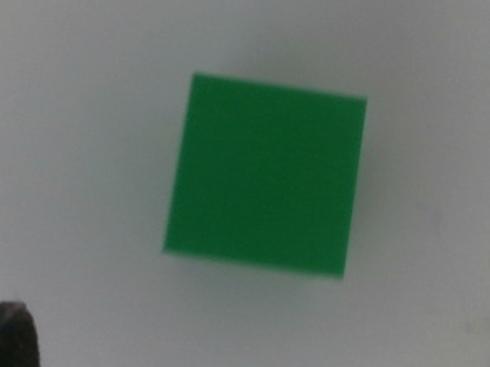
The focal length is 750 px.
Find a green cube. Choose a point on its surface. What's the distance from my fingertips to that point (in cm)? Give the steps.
Where the fingertips would meet: pixel (260, 363), depth: about 11.9 cm
Green cube: pixel (269, 148), depth: about 22.0 cm
Forward = object depth - fingertip depth = 22.0 - 11.9 = 10.1 cm
Right of the fingertips: about 0.9 cm
Down from the fingertips: about -3.6 cm
Straight-line distance = sqrt(forward^2 + right^2 + down^2) = sqrt(10.1^2 + 0.9^2 + (-3.6)^2) = 10.8 cm
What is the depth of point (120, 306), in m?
0.256
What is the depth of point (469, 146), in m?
0.266
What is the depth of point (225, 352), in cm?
25.5
